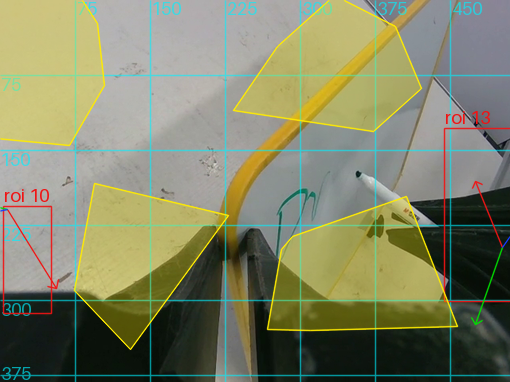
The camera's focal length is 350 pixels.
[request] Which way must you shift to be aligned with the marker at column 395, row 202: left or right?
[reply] Right, as far as I can tell.
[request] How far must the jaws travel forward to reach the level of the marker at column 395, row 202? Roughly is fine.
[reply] 2 inches ahead.
